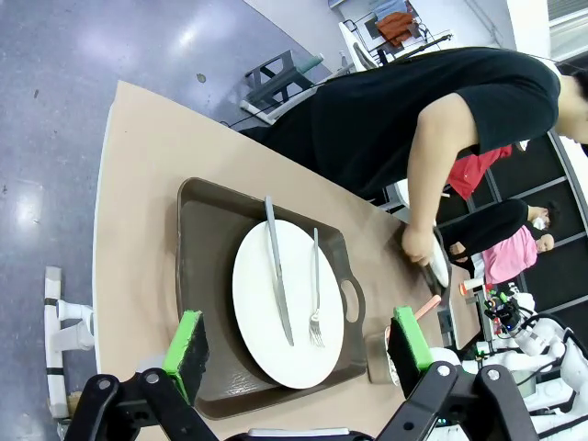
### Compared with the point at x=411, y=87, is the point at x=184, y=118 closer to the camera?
Yep

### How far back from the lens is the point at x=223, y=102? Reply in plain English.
Maybe 200.2 centimeters.

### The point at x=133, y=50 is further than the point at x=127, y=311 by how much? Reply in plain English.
I'd say 121.4 centimeters.

